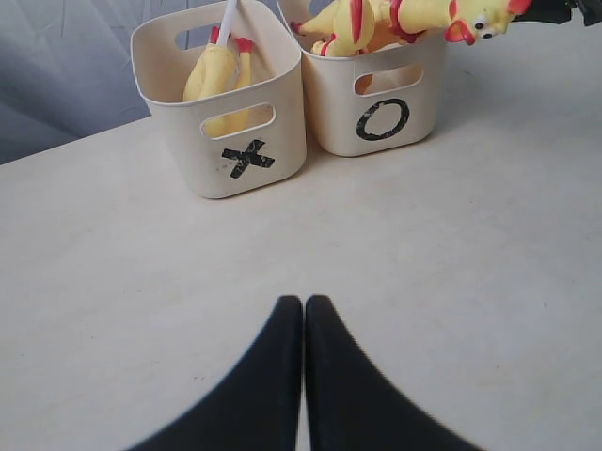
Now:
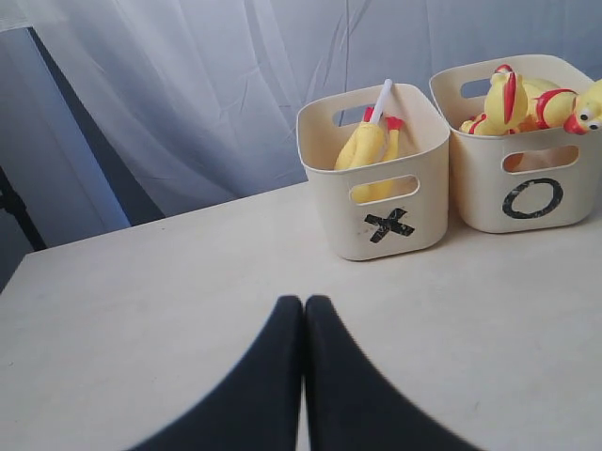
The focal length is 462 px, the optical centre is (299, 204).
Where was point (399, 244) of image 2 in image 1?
[260, 177]
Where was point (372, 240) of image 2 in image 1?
[232, 175]
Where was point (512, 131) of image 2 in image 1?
[361, 51]
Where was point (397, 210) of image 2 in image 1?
[255, 142]
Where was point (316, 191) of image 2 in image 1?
[163, 127]
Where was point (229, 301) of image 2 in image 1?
[76, 261]
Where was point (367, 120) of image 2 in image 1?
[214, 42]
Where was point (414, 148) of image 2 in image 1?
[267, 73]
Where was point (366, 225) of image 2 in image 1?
[224, 160]
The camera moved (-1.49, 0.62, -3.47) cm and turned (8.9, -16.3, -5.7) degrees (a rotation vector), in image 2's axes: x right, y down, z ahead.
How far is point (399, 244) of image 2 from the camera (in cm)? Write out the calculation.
Match in image 1: (260, 177)
Lens distortion: small
Corrected for the turn = (260, 177) rotated by (-8.9, 16.3, 5.7) degrees = (392, 252)
Parallax in y = 252 - 244 = 8 px, too small to triangulate
Estimated depth: about 57.6 cm
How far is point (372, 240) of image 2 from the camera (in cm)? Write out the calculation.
Match in image 1: (232, 175)
Lens distortion: small
Corrected for the turn = (232, 175) rotated by (-8.9, 16.3, 5.7) degrees = (364, 247)
Parallax in x = 364 - 372 = -8 px, too small to triangulate
Estimated depth: about 56.9 cm
